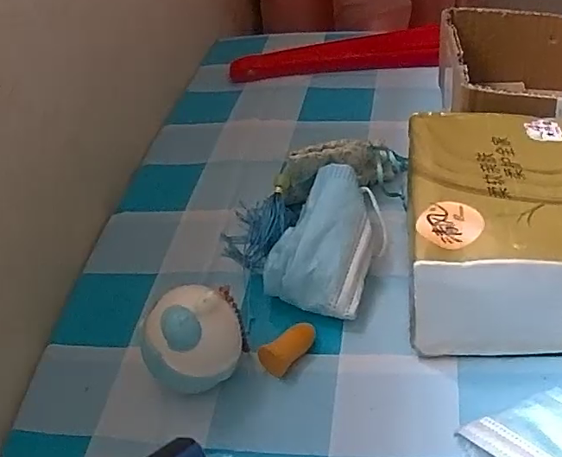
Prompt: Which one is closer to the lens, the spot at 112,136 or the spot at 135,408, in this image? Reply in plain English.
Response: Comparing the spot at 112,136 with the spot at 135,408, the nearer to the camera is the spot at 135,408.

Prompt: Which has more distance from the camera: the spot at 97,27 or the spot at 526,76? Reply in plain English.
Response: Of the two, the spot at 526,76 and the spot at 97,27, the farther is the spot at 526,76.

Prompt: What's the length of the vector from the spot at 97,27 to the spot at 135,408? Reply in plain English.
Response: The actual distance between the spot at 97,27 and the spot at 135,408 is close to 9.4 inches.

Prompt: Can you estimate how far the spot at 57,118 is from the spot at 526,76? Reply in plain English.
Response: Going straight from the spot at 526,76 to the spot at 57,118 covers 13.6 inches.

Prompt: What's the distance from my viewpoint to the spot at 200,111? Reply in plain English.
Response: The spot at 200,111 appears at a camera distance of 20.5 inches.

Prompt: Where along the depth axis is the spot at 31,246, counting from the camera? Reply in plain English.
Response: Looking through the camera, the spot at 31,246 is about 13.0 inches away.

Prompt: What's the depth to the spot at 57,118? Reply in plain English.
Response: The spot at 57,118 appears at a camera distance of 13.9 inches.

